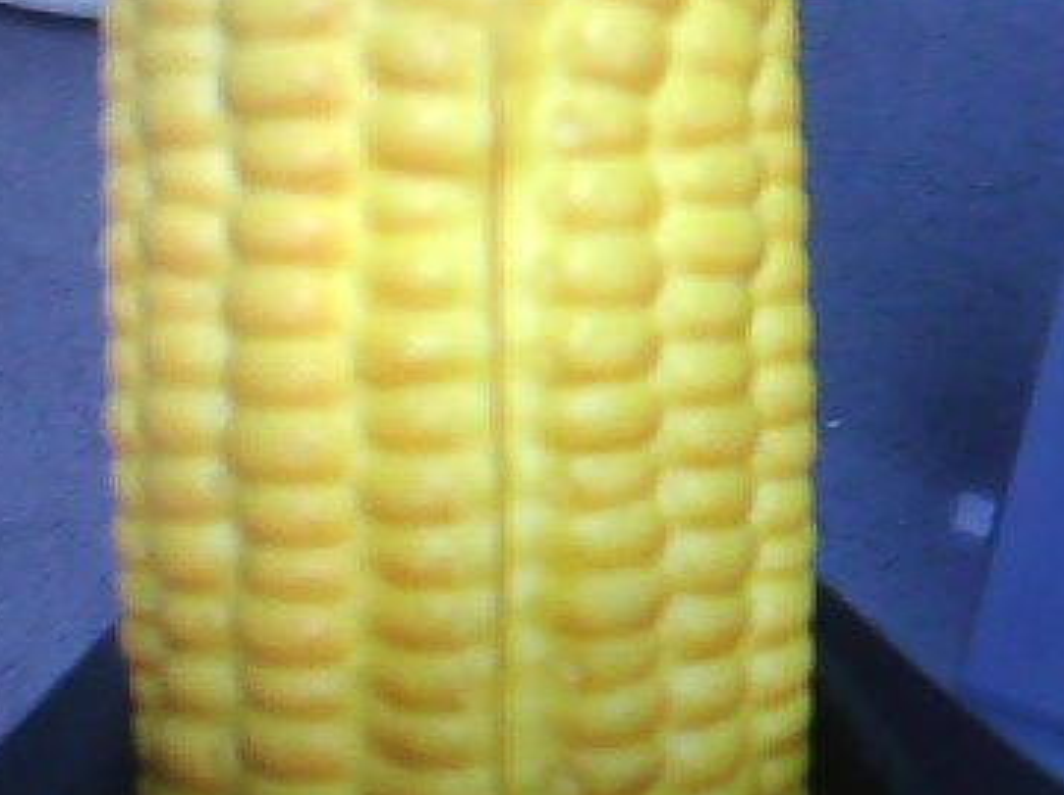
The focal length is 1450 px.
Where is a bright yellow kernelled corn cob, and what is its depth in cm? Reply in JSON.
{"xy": [455, 237], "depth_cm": 8.1}
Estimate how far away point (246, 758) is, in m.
0.086
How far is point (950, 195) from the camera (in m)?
0.614
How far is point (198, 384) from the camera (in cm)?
8.4
